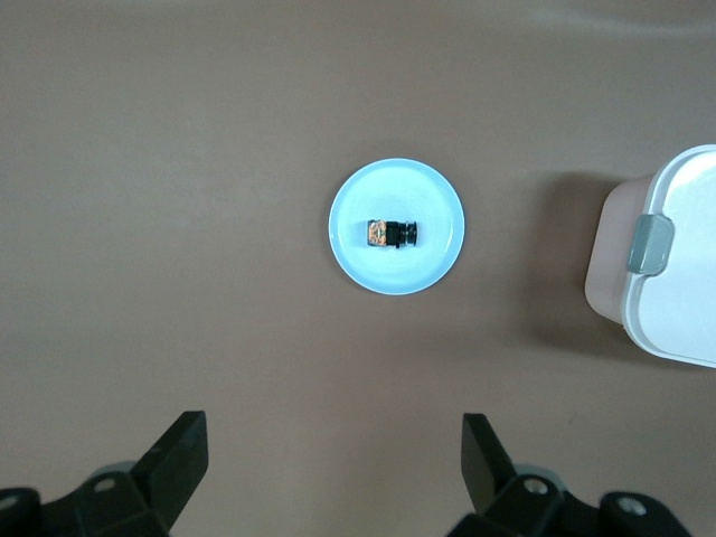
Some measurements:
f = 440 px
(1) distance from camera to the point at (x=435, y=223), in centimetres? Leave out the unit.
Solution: 60.5
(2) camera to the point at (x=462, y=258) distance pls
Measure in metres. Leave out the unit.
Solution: 0.619
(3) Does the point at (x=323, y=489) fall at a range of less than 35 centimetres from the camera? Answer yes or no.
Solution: no
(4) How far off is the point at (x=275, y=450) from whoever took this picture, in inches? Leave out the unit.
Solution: 25.3
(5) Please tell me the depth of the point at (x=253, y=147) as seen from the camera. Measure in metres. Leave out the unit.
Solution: 0.597
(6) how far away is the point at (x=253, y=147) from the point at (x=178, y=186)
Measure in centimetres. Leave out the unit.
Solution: 11.8
